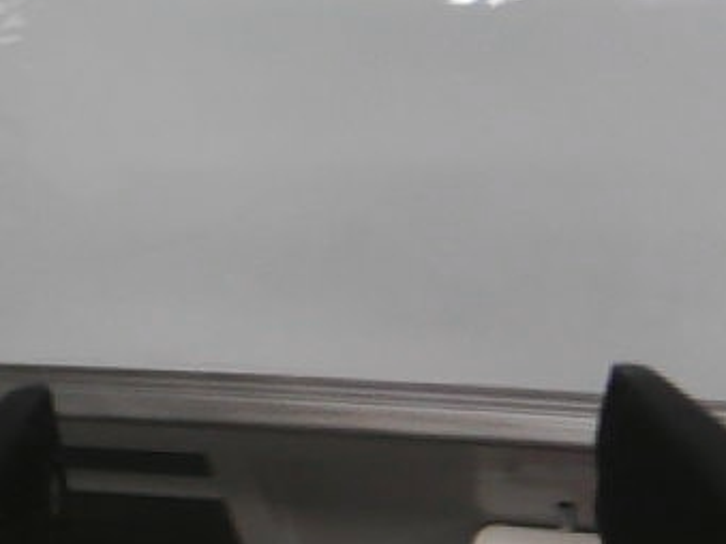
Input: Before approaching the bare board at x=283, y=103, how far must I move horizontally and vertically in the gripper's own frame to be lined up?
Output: Left 13 millimeters and down 30 millimeters.
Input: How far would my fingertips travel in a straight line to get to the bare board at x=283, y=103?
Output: Roughly 231 millimeters.
